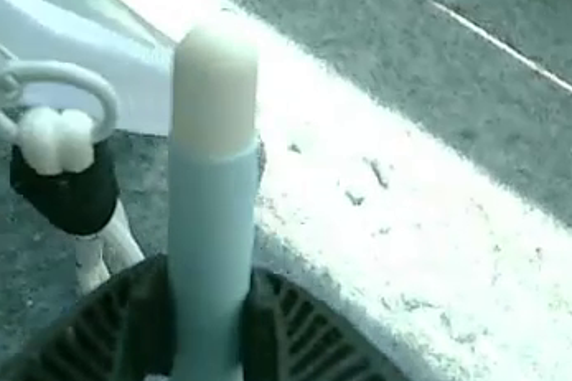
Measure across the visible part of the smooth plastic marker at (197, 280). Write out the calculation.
Real size ≈ 1.3 cm
Edges: (170, 280), (249, 280)
Size in the image = 249 − 170 = 79 px
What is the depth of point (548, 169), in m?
0.322
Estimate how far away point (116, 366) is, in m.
0.101
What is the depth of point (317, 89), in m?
0.324
